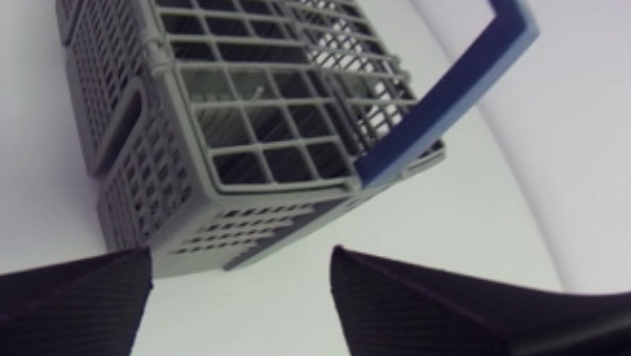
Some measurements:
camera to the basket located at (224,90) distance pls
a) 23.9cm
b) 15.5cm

b

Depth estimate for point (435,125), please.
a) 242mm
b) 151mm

b

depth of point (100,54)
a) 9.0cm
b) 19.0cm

b

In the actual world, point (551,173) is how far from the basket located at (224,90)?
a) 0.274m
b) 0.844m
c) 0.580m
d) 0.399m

c

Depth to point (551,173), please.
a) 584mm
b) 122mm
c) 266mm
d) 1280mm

a

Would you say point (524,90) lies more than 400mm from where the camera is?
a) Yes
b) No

a

